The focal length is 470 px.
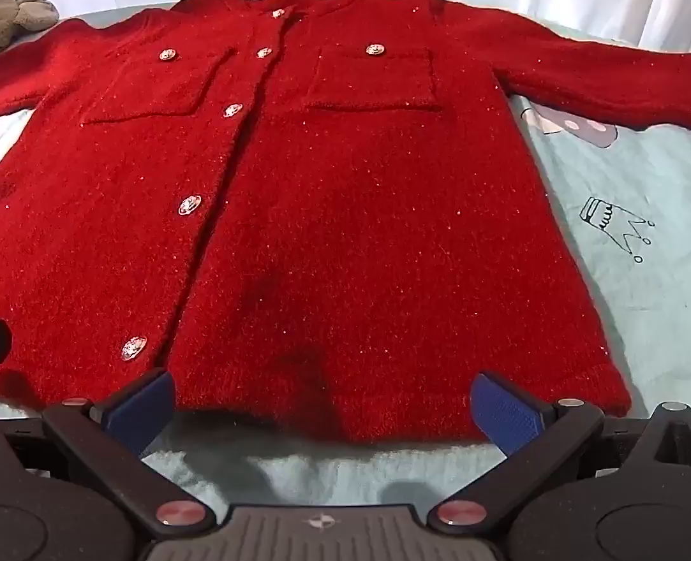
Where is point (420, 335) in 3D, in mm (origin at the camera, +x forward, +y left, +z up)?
(222, -35, -26)

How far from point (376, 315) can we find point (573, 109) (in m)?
0.299

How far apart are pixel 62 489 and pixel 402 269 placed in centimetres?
20.7

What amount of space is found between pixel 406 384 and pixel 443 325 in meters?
0.037

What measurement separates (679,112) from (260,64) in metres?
0.414

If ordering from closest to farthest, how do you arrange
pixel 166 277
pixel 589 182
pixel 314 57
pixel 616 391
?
pixel 616 391 → pixel 166 277 → pixel 589 182 → pixel 314 57

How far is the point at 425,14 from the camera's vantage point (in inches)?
19.09

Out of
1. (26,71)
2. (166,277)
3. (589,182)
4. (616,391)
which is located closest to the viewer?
(616,391)

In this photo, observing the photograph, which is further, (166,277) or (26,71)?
(26,71)

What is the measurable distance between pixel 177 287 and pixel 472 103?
26.8 centimetres

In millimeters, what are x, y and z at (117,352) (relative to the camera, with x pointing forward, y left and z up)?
(208, 110, -36)

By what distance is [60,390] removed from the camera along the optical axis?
195mm

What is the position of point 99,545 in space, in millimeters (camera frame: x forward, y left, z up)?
(46, 30, -33)

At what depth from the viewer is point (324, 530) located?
0.182ft

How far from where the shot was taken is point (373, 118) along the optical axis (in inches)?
13.23

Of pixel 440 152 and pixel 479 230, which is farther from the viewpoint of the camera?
pixel 440 152

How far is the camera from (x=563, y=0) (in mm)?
540

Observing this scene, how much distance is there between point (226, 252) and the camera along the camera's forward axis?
0.243 m

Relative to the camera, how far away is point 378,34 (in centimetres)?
44.9

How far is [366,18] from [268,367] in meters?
0.435

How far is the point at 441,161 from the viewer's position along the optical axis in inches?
12.05

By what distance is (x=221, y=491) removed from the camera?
0.595 feet

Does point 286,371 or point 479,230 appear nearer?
point 286,371
